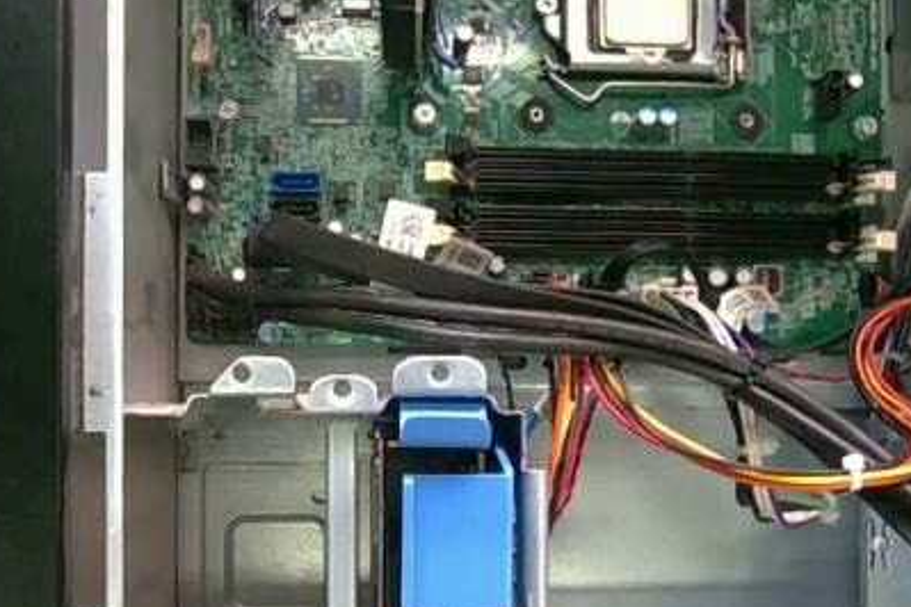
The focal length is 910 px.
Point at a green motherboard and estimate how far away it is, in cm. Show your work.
Position in the image: (293, 87)
Edges: (186, 51), (880, 51)
Apparent span = 880 - 186 = 694 px
True span: about 24.4 cm
Distance = focal length * true span / apparent span = 910 * 24.4 / 694 = 32.0 cm
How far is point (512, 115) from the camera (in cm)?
31.1
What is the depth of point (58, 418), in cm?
14.7
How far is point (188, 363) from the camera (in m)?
0.305
